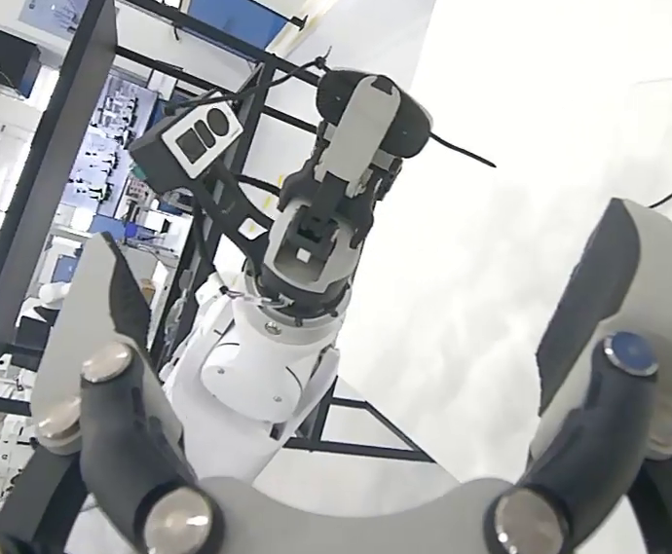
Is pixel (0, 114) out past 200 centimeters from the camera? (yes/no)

yes

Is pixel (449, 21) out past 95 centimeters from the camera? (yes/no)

no

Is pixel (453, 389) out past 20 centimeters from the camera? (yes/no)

yes

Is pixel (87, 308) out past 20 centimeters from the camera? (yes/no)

no

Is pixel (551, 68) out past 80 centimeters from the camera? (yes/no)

no

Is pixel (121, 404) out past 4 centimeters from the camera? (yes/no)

yes

